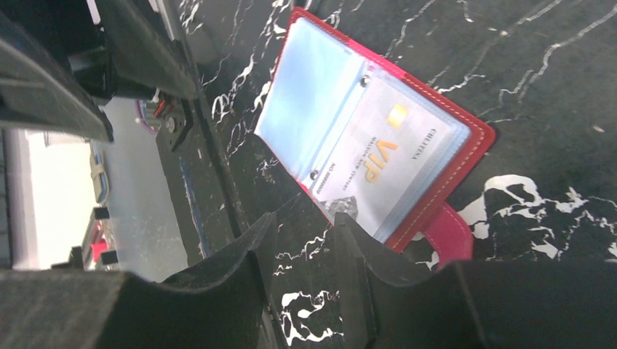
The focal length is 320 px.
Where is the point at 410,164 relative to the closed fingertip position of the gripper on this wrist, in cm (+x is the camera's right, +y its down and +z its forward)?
(5.4, -2.6, 1.2)

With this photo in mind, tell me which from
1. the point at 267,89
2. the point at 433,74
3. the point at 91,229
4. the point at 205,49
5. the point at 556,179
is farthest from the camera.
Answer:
the point at 91,229

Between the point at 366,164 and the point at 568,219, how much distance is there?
0.307 feet

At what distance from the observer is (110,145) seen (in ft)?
2.227

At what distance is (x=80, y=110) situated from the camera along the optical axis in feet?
0.473

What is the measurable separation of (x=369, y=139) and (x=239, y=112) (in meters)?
0.159

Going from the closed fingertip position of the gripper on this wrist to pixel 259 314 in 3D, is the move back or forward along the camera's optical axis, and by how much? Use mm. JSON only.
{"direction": "back", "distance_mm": 42}

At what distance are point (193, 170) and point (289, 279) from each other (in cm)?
19.7

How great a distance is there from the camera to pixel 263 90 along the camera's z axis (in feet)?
0.873

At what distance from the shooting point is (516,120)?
0.135 meters

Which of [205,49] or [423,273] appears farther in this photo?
[205,49]

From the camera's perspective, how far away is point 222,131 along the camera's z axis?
0.321m

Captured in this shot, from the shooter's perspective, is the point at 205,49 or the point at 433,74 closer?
the point at 433,74

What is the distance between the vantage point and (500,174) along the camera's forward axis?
0.461 ft

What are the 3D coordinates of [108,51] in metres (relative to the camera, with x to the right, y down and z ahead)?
(-0.133, -0.084, 0.207)

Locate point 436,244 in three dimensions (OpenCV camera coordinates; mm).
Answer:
(65, 34, 161)

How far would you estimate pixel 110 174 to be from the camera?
694 mm

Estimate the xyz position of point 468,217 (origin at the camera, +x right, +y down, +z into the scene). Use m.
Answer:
(0.077, 0.019, 0.151)

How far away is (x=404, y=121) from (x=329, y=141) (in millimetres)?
53

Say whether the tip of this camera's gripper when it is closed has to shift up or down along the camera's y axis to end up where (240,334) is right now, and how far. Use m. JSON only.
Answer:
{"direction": "down", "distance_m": 0.020}

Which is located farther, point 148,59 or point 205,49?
point 205,49

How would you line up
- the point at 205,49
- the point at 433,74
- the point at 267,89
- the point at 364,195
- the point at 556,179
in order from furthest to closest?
the point at 205,49
the point at 267,89
the point at 364,195
the point at 433,74
the point at 556,179

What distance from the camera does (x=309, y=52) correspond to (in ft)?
0.677

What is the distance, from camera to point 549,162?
127mm

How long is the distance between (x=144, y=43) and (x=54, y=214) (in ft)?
7.412

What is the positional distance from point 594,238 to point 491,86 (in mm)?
73

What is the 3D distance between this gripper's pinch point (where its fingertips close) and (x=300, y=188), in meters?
0.091
